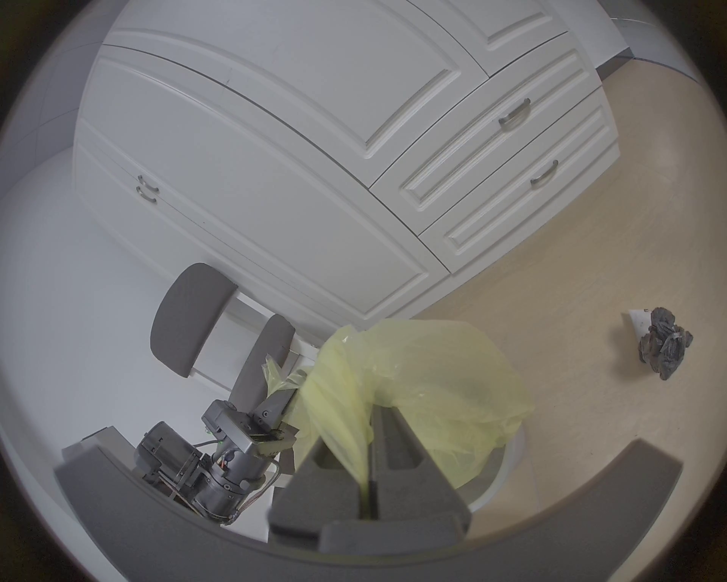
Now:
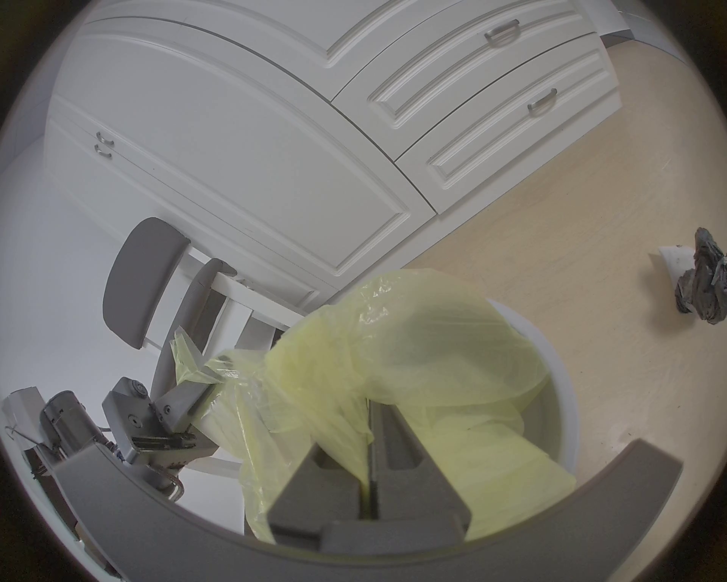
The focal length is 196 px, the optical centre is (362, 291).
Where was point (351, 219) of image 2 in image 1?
[380, 277]
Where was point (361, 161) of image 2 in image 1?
[391, 236]
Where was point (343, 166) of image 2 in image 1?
[376, 239]
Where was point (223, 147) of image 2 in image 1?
[275, 216]
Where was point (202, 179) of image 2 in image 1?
[253, 238]
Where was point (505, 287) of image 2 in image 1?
[502, 338]
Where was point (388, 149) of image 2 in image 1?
[413, 227]
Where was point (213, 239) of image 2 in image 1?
[257, 285]
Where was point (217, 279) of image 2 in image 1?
[292, 342]
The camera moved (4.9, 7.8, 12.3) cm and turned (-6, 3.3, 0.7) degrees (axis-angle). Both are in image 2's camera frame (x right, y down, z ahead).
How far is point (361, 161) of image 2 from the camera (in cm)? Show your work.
Same point in image 1: (391, 236)
Lens distortion: too large to triangulate
Depth by eye ≈ 38.3 cm
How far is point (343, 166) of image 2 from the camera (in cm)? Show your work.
Same point in image 1: (376, 239)
Lens distortion: too large to triangulate
Depth by eye ≈ 38.9 cm
